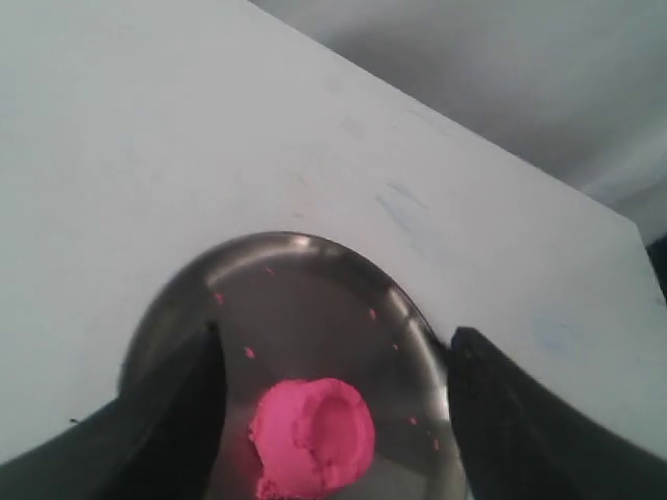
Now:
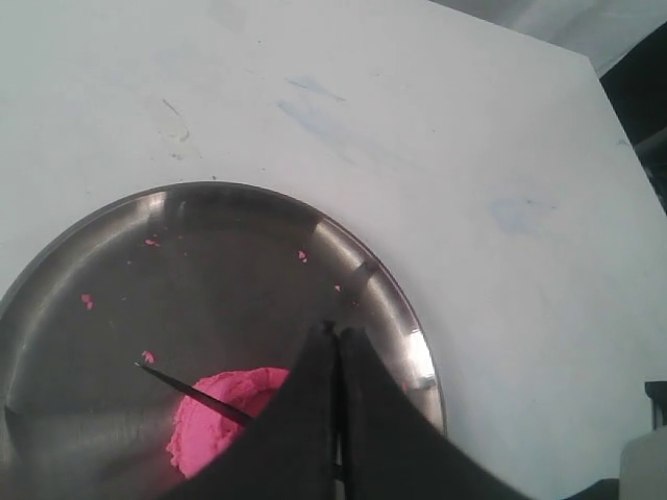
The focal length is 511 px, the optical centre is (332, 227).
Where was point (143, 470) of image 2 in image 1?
[231, 436]
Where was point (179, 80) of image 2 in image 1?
[311, 164]
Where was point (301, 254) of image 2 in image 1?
[372, 312]
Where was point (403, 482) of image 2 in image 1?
on the gripper
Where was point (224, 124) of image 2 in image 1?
[336, 202]
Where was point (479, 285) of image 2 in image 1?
hidden
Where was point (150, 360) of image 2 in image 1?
[250, 356]
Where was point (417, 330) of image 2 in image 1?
hidden
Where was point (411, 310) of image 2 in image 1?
hidden
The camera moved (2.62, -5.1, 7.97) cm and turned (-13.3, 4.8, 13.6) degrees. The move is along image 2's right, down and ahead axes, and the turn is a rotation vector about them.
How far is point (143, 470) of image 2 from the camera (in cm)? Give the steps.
In image 1: (231, 436)
Lens distortion: small
With the camera's turn undone = (231, 436) rotated by (13.3, -4.8, -13.6) degrees = (231, 332)
Shift in y = 332 - 470 = -138 px
Pixels from centre = 332 - 227 = 105 px
Depth = (focal length * move down - pixels from centre * move ahead) / shift = (511 * (-5.1) - 105 * 7.97) / (-138) = (-2606.1 - 836.85) / (-138) = -3442.95 / (-138) = 24.9 cm
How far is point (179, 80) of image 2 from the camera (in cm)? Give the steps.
In image 1: (311, 164)
Lens distortion: small
With the camera's turn undone = (311, 164) rotated by (13.3, -4.8, -13.6) degrees = (236, 50)
Shift in x = 236 - 179 = 57 px
Pixels from centre = 236 - 332 = -96 px
Depth = (focal length * move right - pixels from centre * move ahead) / shift = (511 * 2.62 - (-96) * 7.97) / 57 = (1338.82 - (-765.12)) / 57 = 2103.94 / 57 = 36.9 cm
